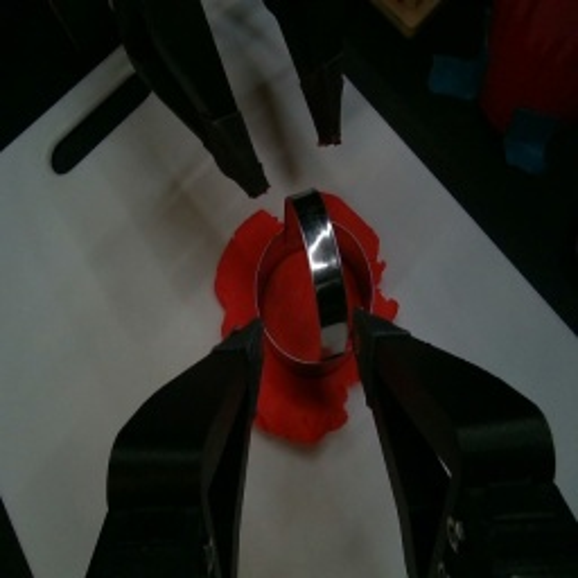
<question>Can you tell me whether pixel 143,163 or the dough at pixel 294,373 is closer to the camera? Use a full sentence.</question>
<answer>Checking pixel 143,163 against the dough at pixel 294,373, the one with less depth is the dough at pixel 294,373.</answer>
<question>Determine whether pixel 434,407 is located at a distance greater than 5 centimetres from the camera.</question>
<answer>yes</answer>
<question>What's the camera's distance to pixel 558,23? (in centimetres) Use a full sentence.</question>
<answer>The z-distance from the camera to pixel 558,23 is 14.7 centimetres.</answer>
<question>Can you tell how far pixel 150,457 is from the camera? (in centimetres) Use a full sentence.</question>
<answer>The distance from the camera to pixel 150,457 is 7.1 centimetres.</answer>
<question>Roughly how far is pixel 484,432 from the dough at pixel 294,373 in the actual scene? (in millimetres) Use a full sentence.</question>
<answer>The Euclidean distance from pixel 484,432 to the dough at pixel 294,373 measures 106 millimetres.</answer>
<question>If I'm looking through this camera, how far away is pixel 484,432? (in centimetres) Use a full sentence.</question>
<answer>Pixel 484,432 lies at roughly 7.2 centimetres from the camera.</answer>
